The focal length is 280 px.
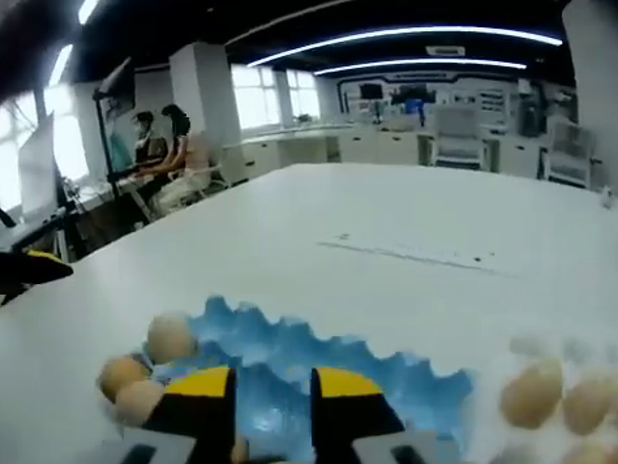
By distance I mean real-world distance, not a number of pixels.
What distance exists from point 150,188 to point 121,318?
210.9cm

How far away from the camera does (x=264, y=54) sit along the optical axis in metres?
4.73

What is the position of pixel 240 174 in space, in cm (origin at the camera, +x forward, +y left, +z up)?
(357.0, 91.1, 79.2)

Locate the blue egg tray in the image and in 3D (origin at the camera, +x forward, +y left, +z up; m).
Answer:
(303,376), at (0.160, 0.002, -0.093)

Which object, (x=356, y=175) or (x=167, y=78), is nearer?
(x=356, y=175)

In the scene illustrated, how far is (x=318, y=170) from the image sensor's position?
0.94m

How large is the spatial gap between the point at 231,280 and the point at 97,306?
0.669 feet

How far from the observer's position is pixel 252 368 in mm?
161

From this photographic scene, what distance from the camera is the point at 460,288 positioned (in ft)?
0.87

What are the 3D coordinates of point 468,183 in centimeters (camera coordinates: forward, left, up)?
(64.4, -43.5, 13.3)

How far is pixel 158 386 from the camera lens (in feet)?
0.42

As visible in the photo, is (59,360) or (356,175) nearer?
(59,360)

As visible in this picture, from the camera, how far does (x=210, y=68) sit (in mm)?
3555

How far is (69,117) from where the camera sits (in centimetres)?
271.8

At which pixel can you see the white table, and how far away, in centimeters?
[400,245], 37.2 centimeters

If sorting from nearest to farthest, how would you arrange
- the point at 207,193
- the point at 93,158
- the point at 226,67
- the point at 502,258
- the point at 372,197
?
1. the point at 502,258
2. the point at 372,197
3. the point at 207,193
4. the point at 93,158
5. the point at 226,67

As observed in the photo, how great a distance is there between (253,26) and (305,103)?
301.9 centimetres

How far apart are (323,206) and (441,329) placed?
383mm

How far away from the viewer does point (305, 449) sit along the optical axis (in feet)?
0.37

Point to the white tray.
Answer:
[531, 349]
